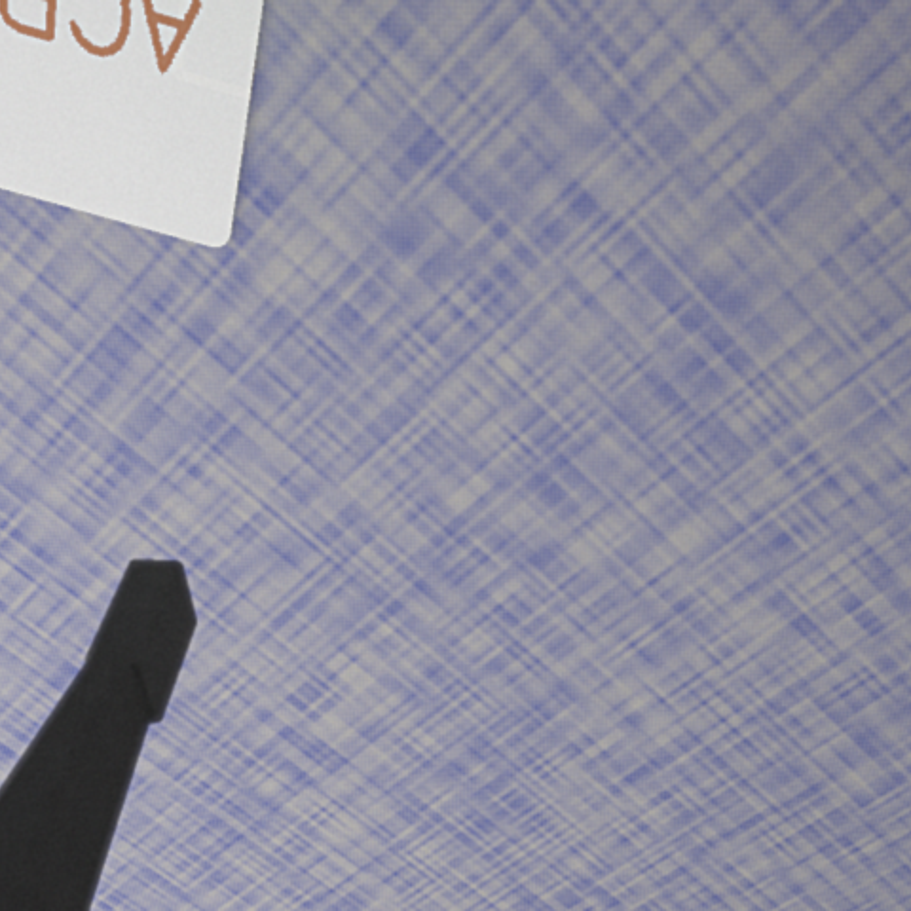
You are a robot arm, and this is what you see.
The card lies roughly 13.3 centimetres from the fingertips.
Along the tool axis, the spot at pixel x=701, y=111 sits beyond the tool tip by 9.5 centimetres.
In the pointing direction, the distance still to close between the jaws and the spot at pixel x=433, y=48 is 9.9 centimetres.
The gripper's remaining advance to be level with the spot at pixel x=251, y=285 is 9.2 centimetres.
